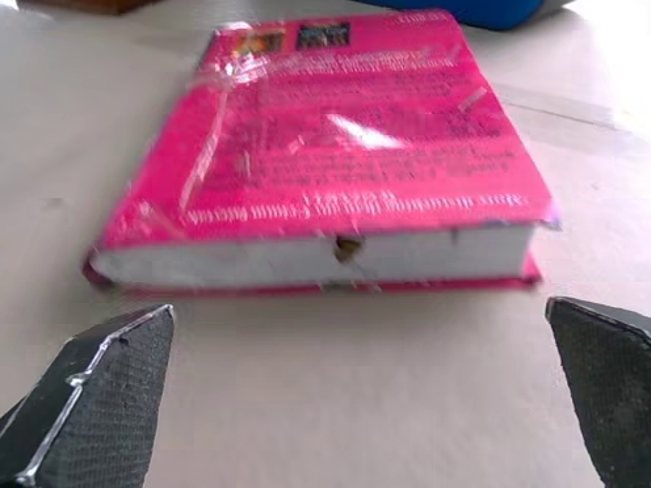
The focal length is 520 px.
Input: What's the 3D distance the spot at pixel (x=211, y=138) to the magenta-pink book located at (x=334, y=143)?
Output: They're about 51 mm apart.
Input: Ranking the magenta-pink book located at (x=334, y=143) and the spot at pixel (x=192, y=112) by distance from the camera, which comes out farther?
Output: I think the spot at pixel (x=192, y=112).
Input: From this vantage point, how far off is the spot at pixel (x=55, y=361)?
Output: The depth is 70 mm.
